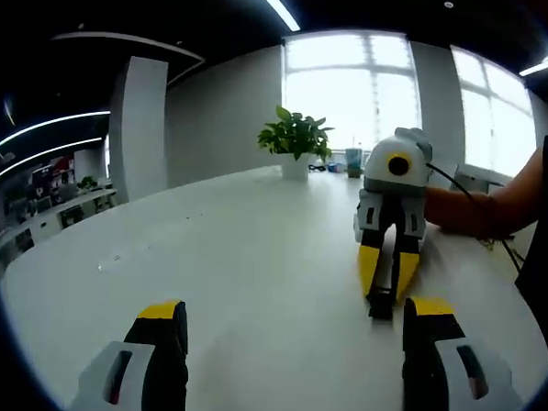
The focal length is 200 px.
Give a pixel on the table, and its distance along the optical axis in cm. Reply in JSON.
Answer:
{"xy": [236, 258], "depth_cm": 25.9}

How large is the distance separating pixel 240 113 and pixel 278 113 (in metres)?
1.860

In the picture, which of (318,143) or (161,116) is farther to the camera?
(161,116)

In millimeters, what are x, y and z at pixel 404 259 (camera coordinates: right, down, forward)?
(123, 51, 150)

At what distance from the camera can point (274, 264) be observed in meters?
0.239

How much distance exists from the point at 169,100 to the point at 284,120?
339.7 cm

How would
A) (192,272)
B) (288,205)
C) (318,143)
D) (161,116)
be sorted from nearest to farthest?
(192,272), (288,205), (318,143), (161,116)

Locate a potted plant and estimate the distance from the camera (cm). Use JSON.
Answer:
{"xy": [296, 138], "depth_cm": 84.7}

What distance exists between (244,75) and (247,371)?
304.9 centimetres

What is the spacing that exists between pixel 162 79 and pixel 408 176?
10.504 feet

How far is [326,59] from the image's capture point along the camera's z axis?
1.933 metres

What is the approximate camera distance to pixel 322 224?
0.361 meters

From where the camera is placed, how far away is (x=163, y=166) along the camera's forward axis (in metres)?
2.482

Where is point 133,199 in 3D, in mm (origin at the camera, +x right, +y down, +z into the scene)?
(-1850, -99, 2070)

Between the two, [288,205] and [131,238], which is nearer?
[131,238]

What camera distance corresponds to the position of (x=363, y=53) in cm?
170.8

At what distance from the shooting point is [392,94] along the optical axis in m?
1.748

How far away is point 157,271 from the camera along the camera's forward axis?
224 mm

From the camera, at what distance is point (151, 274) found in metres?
0.215
